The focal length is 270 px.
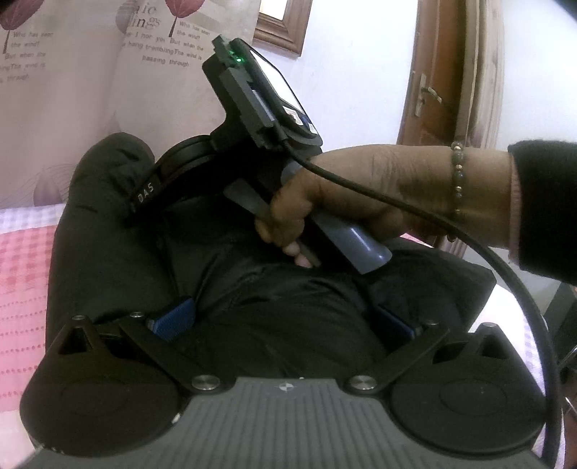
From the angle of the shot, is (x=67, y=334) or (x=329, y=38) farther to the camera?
(x=329, y=38)

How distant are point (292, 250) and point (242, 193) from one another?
4.8 cm

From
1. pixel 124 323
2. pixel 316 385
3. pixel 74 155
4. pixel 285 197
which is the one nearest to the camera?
pixel 316 385

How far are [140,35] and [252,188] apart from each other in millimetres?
332

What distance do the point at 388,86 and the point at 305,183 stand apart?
0.752 m

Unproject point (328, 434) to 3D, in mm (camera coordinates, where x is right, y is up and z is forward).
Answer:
(8, -38, 44)

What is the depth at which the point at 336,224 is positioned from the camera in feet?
0.508

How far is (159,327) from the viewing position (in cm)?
9.7

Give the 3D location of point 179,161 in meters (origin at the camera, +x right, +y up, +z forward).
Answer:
(-0.063, 0.048, 0.145)

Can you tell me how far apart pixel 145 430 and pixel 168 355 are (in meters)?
0.031

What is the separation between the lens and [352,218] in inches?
6.01

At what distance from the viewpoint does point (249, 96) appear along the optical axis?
114 mm

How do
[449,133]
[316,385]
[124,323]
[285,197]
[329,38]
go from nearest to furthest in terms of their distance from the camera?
[316,385], [124,323], [285,197], [329,38], [449,133]

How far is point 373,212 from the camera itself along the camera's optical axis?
0.470 feet

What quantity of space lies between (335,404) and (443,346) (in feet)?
0.162

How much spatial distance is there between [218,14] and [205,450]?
0.511m

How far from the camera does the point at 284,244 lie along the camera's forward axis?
169 mm

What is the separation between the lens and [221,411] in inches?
1.94

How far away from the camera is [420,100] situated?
795 millimetres

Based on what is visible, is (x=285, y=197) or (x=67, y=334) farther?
(x=285, y=197)

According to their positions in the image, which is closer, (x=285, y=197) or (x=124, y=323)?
(x=124, y=323)

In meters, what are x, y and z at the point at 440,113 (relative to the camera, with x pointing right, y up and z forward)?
(0.640, 0.544, 0.910)

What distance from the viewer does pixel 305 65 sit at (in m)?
0.499
